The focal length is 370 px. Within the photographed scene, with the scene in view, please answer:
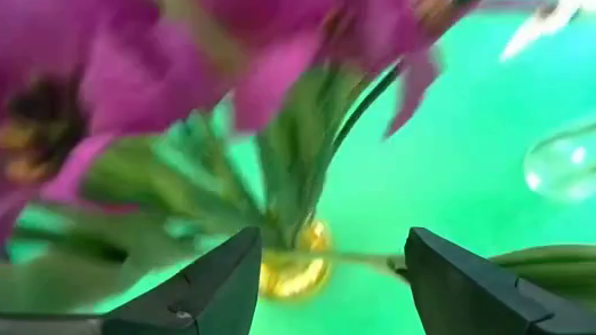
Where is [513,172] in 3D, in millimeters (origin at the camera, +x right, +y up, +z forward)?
(191, -4, 331)

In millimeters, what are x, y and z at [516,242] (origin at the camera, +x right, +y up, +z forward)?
(182, -63, 308)

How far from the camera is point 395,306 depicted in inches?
11.69

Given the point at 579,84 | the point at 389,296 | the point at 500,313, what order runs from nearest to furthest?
1. the point at 500,313
2. the point at 389,296
3. the point at 579,84

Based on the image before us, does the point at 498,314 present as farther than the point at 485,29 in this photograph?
No

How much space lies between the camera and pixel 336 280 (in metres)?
0.31

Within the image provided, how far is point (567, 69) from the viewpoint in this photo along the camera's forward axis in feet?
1.20

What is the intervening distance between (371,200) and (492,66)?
0.18m

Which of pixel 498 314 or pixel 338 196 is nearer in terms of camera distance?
pixel 498 314

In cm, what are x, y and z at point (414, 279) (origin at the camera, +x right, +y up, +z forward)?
(3.0, -2.9, 9.5)

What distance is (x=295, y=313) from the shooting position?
299 mm

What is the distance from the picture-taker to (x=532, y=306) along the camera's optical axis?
0.198 ft

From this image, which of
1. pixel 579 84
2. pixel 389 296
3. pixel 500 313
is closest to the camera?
pixel 500 313

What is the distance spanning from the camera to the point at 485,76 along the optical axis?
0.37m

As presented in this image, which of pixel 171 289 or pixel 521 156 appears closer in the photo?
pixel 171 289

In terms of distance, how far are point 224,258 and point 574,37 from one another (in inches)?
17.38

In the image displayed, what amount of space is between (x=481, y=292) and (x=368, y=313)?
25.1 centimetres

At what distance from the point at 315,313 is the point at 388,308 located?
0.195 ft

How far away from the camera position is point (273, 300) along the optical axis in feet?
0.99

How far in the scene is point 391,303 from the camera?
0.977ft

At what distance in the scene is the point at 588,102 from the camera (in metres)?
0.35

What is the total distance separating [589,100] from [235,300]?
40.5 centimetres
